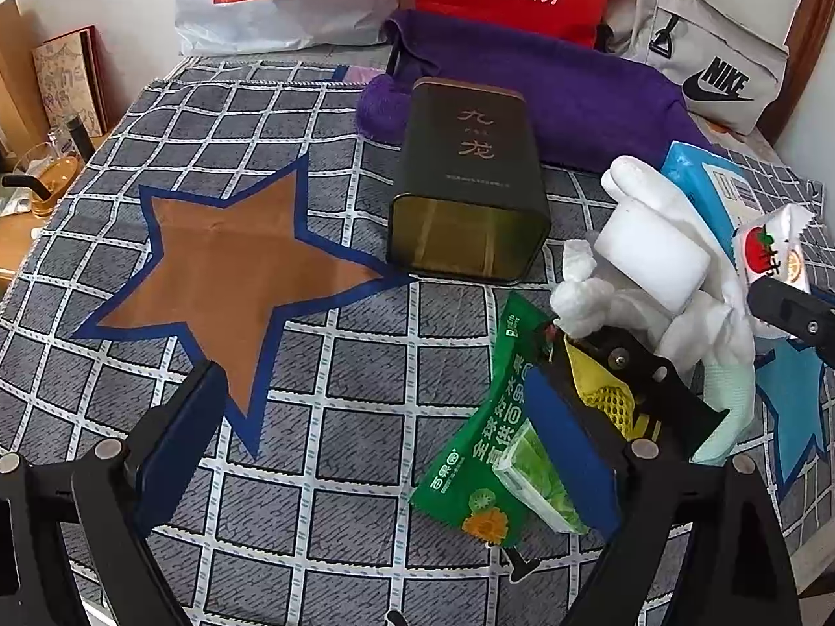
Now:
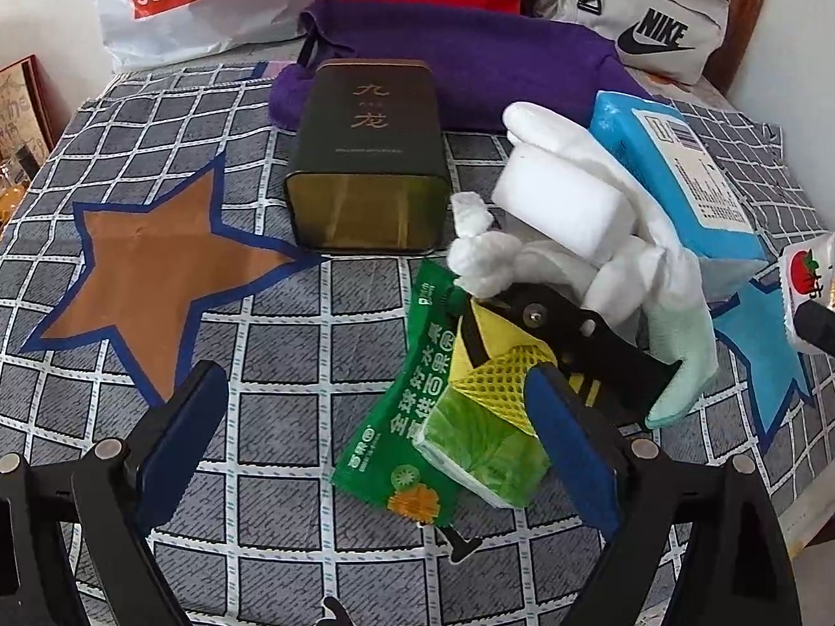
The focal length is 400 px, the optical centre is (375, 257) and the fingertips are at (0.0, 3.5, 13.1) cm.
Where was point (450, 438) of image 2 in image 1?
[535, 467]
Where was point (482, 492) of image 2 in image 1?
[549, 517]
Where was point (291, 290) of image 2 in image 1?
[379, 308]
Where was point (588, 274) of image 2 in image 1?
[663, 323]
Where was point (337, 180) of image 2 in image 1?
[432, 203]
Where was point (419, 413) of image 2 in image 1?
[498, 440]
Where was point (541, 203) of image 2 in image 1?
[640, 256]
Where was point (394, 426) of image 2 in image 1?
[476, 451]
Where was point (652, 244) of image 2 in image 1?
[721, 302]
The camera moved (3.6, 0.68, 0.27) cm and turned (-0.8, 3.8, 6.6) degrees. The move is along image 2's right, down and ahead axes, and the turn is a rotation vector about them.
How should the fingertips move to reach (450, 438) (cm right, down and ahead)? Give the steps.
Same point in image 1: (535, 467)
Lens distortion: too large to triangulate
Estimated depth ≈ 13.9 cm
Right of the camera ≈ 2.8 cm
Down from the camera ≈ 6.9 cm
From the fingertips = (right, down, depth) − fingertips = (2.8, 6.9, 13.9) − (0.0, 3.5, 13.1) = (2.8, 3.4, 0.8) cm
Would closing now pinch that exact spot? no
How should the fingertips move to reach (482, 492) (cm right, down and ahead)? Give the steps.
Same point in image 1: (549, 517)
Lens distortion: too large to triangulate
Estimated depth ≈ 13.7 cm
Right of the camera ≈ 4.3 cm
Down from the camera ≈ 9.5 cm
From the fingertips = (right, down, depth) − fingertips = (4.3, 9.5, 13.7) − (0.0, 3.5, 13.1) = (4.3, 6.0, 0.6) cm
Would closing now pinch that exact spot? no
